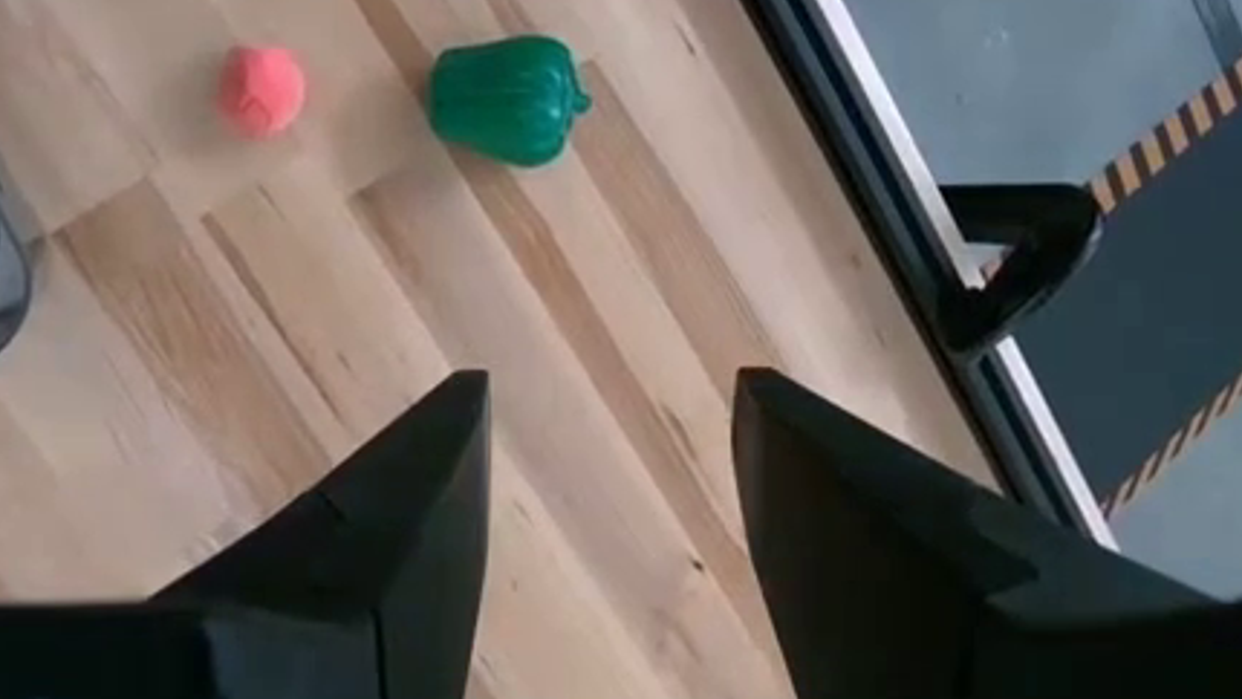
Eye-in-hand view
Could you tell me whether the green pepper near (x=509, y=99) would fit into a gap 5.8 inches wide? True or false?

true

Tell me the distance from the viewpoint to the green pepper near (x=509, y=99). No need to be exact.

Depth: 13 inches.

